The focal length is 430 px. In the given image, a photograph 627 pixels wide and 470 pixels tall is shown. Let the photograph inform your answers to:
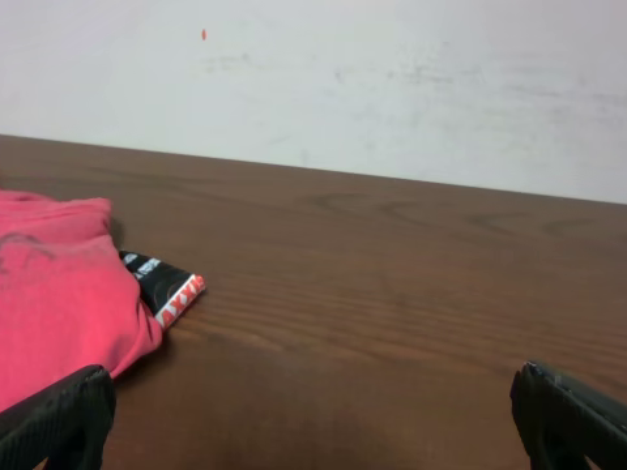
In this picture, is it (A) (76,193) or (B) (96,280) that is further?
(A) (76,193)

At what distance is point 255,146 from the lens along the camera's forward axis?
604mm

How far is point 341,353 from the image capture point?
322 millimetres

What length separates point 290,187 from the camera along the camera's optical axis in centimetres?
56.2

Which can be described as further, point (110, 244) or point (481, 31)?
point (481, 31)

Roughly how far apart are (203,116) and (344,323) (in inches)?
15.00

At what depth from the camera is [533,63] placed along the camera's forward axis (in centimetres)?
51.3

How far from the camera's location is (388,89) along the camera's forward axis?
0.545 meters

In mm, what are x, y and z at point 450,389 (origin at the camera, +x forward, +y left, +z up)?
(301, -97, -111)

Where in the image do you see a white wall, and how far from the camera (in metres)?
(418, 78), 0.535 metres

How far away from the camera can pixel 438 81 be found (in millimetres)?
535

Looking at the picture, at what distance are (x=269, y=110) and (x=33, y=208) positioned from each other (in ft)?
1.067

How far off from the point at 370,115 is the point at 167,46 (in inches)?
10.93

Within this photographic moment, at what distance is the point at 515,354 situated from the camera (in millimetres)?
335

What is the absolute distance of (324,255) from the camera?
1.418ft

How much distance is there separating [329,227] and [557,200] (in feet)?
1.148

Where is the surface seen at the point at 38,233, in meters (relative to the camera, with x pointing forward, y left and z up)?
(0.307, 0.200, 0.001)

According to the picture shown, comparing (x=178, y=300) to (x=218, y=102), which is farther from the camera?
(x=218, y=102)
